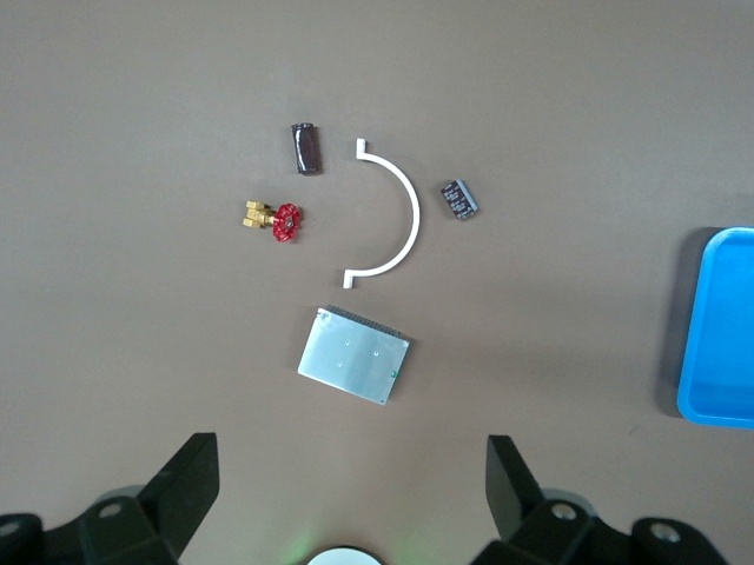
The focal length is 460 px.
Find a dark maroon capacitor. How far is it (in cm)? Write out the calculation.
Location: (304, 132)
Edge pixels: (302, 123), (310, 173)
Apparent span = √((310 - 302)² + (173 - 123)²) = 51 px
Actual span ≈ 6.4 cm
Depth = focal length · actual span / apparent span = 460 · 6.4 / 51 = 57.7 cm
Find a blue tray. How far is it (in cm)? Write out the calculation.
Location: (715, 391)
Edge pixels: (715, 236), (715, 424)
Apparent span = 424 - 236 = 188 px
Actual span ≈ 25.0 cm
Depth = focal length · actual span / apparent span = 460 · 25.0 / 188 = 61.2 cm
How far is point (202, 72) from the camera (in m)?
0.61
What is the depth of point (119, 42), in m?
0.61
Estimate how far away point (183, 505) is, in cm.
12.5
